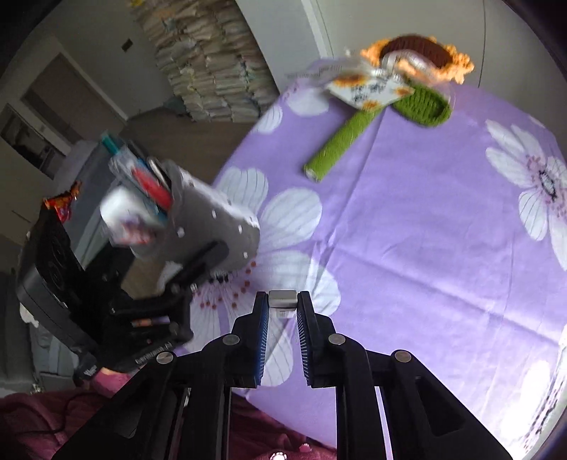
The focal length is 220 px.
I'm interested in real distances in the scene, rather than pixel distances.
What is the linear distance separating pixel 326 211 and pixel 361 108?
149mm

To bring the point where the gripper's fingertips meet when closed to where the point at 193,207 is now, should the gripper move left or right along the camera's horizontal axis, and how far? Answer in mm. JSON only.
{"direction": "left", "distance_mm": 61}

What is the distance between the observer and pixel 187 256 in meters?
0.15

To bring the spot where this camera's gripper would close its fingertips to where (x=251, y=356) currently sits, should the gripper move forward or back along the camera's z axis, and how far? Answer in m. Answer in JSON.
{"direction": "back", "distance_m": 0.057}

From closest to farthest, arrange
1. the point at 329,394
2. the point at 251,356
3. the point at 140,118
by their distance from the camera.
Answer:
the point at 251,356, the point at 329,394, the point at 140,118

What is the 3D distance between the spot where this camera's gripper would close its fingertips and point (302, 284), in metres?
0.07

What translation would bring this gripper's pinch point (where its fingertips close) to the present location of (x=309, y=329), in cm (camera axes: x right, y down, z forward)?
(1.0, 0.1, -4.2)

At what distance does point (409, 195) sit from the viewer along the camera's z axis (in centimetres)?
19.2

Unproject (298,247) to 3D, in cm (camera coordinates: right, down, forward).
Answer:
(1.6, 0.5, 20.9)

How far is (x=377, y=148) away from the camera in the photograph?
0.23 metres

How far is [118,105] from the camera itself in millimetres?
2187

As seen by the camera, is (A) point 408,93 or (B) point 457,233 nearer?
(B) point 457,233

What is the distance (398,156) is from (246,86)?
3.427 ft

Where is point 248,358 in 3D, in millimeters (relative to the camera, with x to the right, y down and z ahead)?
(-12, 43, 72)

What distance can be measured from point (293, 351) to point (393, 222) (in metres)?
0.15

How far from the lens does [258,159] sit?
0.27m

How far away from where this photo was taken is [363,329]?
0.533 ft

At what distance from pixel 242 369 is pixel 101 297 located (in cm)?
13.2

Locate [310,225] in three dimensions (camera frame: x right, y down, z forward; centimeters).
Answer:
(2.8, -1.6, 21.4)

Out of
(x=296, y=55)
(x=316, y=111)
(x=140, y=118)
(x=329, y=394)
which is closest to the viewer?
(x=329, y=394)

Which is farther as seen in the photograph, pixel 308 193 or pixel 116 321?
pixel 308 193

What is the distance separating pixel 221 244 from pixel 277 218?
80 millimetres

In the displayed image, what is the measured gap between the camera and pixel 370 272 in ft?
0.59

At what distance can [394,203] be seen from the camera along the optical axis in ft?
0.64

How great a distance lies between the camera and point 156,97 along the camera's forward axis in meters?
1.75

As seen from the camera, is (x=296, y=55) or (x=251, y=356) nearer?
(x=251, y=356)

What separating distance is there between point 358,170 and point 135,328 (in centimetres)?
25.3
